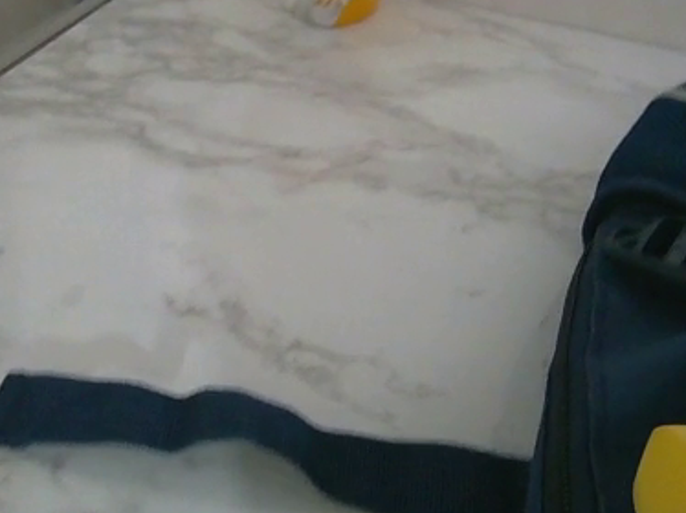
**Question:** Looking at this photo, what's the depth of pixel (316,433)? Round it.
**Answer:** 8 in

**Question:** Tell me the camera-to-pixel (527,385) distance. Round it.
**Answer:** 9 in

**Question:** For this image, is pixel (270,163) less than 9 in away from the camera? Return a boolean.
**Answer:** false

